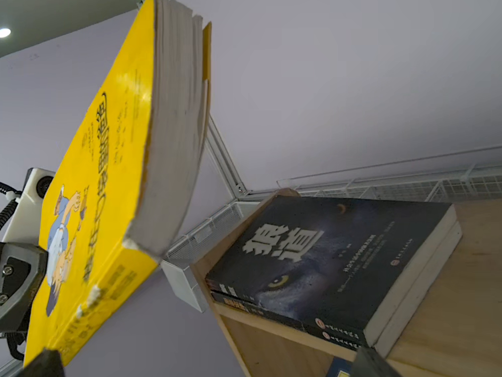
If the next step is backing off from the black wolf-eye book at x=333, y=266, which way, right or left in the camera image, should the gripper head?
Left
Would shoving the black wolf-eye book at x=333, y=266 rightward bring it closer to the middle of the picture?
No
